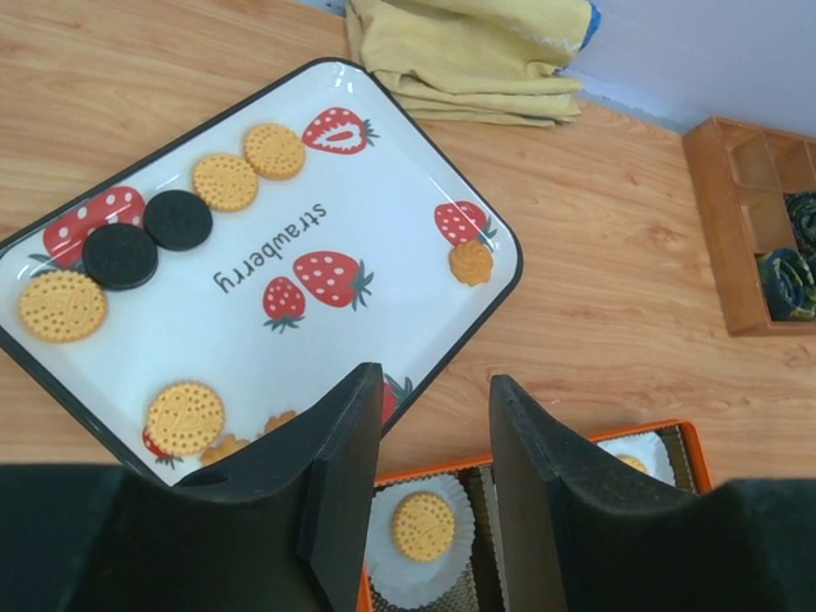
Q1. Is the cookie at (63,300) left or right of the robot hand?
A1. Left

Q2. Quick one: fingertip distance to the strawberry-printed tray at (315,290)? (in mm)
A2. 303 mm

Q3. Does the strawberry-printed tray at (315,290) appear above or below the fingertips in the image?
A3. Above

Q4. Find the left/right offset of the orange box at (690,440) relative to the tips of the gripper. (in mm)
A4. 225 mm to the right

